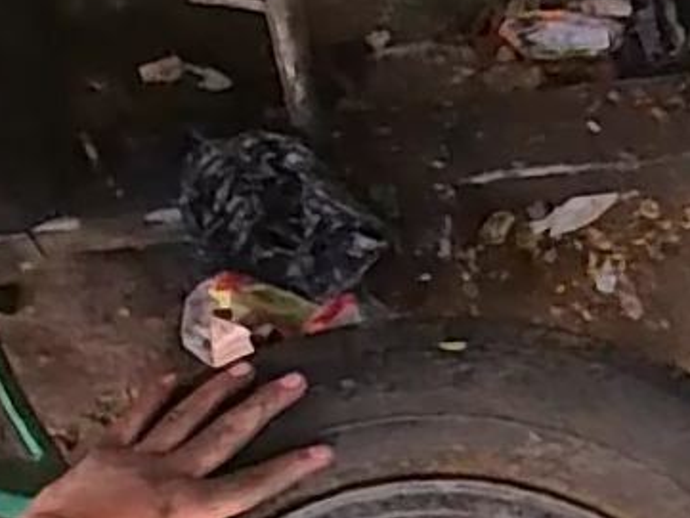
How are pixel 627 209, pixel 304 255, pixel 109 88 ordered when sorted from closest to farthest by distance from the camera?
1. pixel 304 255
2. pixel 627 209
3. pixel 109 88

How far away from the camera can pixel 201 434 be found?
0.566 m

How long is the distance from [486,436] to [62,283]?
0.841m

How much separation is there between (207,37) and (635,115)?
513 mm

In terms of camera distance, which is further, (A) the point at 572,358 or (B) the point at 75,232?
(B) the point at 75,232

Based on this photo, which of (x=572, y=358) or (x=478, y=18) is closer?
(x=572, y=358)

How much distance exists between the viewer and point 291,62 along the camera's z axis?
1014 millimetres

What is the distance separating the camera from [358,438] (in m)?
0.585

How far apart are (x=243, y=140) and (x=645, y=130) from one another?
0.443 m

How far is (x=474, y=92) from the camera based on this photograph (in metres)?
1.224

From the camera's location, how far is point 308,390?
59.4 centimetres

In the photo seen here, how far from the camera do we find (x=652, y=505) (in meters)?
0.547

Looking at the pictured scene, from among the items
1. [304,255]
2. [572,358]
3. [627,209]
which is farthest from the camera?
[627,209]

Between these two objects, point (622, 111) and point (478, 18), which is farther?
point (478, 18)

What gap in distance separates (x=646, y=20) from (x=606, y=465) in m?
0.843

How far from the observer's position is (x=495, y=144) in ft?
3.930

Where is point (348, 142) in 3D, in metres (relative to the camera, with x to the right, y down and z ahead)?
(0.005, -0.130, 1.205)

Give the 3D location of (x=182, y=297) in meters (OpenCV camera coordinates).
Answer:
(-0.193, 0.046, 1.296)

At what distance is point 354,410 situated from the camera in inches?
23.13

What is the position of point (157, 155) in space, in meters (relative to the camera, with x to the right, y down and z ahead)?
(-0.202, -0.111, 1.182)

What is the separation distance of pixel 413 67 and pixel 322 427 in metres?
0.856

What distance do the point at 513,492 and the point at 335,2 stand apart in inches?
32.61

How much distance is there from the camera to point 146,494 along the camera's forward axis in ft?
1.800
